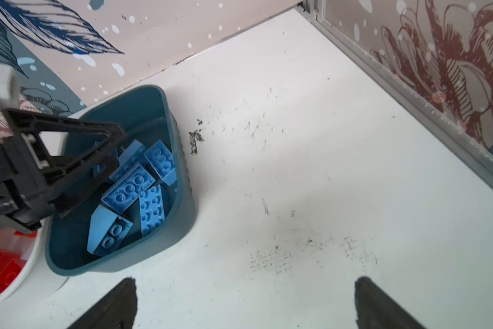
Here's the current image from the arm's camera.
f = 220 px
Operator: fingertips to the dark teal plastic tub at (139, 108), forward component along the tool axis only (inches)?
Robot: 12.1
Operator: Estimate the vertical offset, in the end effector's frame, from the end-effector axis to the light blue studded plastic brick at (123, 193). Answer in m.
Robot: 0.088 down
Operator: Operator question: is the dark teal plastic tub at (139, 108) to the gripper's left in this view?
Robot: yes
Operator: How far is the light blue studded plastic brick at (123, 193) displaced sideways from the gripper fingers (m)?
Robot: 0.168 to the left
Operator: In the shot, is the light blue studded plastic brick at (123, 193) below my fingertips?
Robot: no
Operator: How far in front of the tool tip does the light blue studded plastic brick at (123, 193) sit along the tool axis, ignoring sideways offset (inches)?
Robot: 7.7
